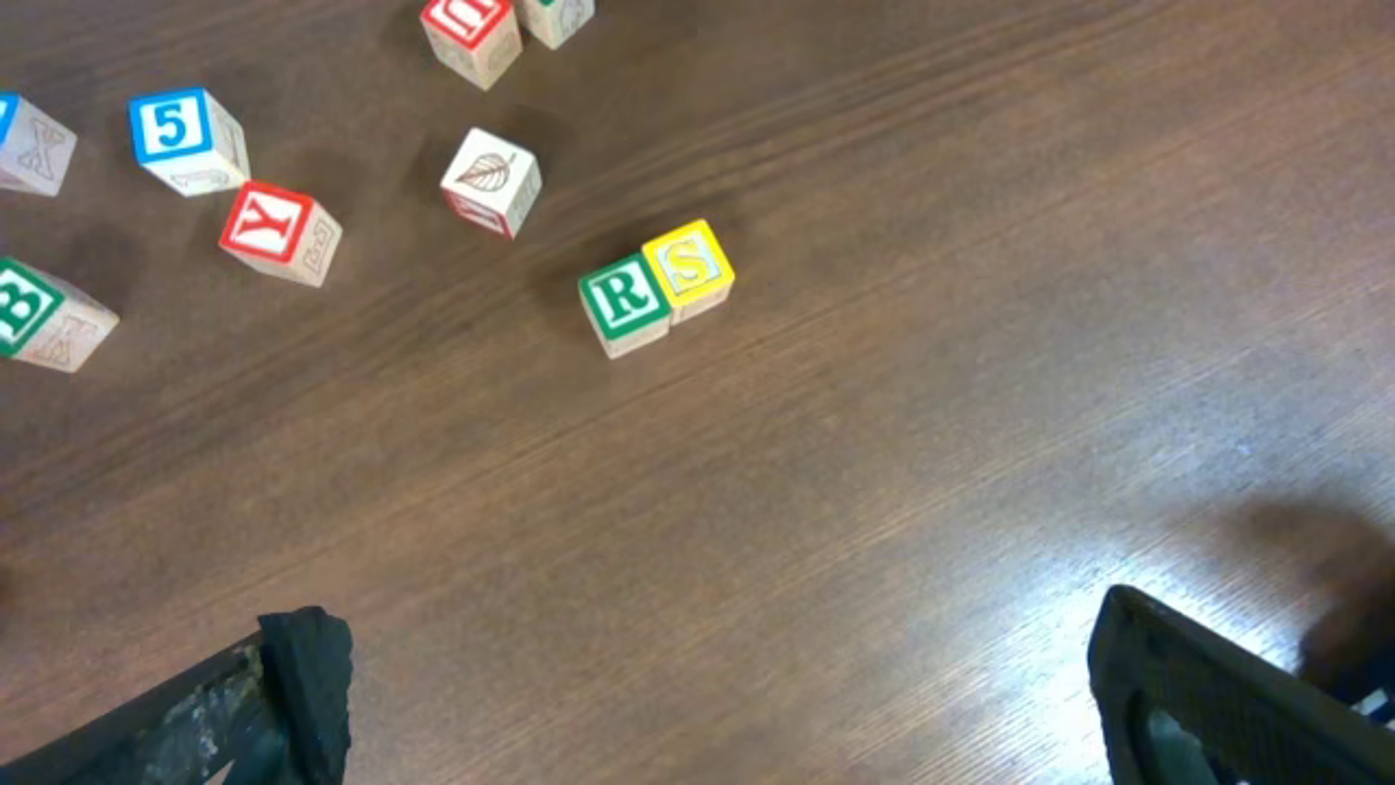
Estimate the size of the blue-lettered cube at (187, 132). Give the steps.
Actual size ≈ 4.2 cm
Edges: (180, 92), (198, 195)
Apparent size = √((198 − 180)² + (195 − 92)²) = 105 px
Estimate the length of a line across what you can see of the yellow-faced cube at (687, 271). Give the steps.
Actual size ≈ 3.0 cm
Edges: (660, 283), (725, 256)
Apparent size = √((725 − 660)² + (283 − 256)²) = 70 px
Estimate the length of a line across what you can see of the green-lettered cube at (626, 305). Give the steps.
Actual size ≈ 3.2 cm
Edges: (591, 322), (660, 290)
Apparent size = √((660 − 591)² + (322 − 290)²) = 76 px
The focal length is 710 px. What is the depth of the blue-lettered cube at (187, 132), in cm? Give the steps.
Depth = focal length × actual size ÷ apparent size = 710 × 4.2 ÷ 105 = 28.4 cm
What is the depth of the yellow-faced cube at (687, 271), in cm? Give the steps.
Depth = focal length × actual size ÷ apparent size = 710 × 3.0 ÷ 70 = 30.4 cm
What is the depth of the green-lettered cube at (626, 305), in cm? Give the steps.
Depth = focal length × actual size ÷ apparent size = 710 × 3.2 ÷ 76 = 29.9 cm
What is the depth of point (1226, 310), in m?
0.350
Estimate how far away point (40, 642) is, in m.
0.280
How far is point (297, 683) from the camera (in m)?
0.078
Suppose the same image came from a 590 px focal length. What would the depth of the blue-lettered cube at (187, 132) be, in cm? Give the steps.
Depth = focal length × actual size ÷ apparent size = 590 × 4.2 ÷ 105 = 23.6 cm
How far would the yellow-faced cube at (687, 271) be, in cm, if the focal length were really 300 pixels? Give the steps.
Depth = focal length × actual size ÷ apparent size = 300 × 3.0 ÷ 70 = 12.9 cm
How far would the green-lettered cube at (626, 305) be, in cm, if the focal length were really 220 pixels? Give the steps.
Depth = focal length × actual size ÷ apparent size = 220 × 3.2 ÷ 76 = 9.3 cm
